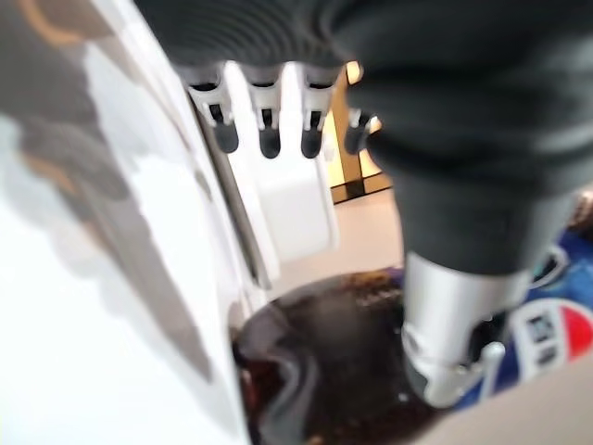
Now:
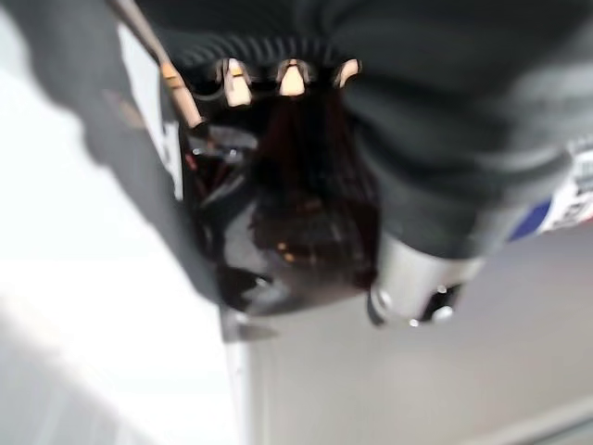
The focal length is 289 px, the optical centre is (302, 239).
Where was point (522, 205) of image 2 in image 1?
on the gripper
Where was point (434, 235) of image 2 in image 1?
on the gripper
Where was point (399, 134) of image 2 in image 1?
on the gripper
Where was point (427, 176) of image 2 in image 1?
on the gripper
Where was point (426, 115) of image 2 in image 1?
on the gripper
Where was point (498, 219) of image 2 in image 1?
on the gripper
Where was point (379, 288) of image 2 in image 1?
on the gripper
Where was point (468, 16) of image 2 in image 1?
on the gripper
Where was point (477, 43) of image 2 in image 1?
on the gripper
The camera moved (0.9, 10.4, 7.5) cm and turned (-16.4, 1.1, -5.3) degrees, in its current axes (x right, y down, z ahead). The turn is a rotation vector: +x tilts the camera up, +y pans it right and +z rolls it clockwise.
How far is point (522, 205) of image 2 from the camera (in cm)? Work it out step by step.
In image 1: it moves with the camera, so can't triangulate
Estimated depth ≈ 6.0 cm
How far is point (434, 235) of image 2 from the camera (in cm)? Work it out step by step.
In image 1: it moves with the camera, so can't triangulate
Estimated depth ≈ 7.4 cm
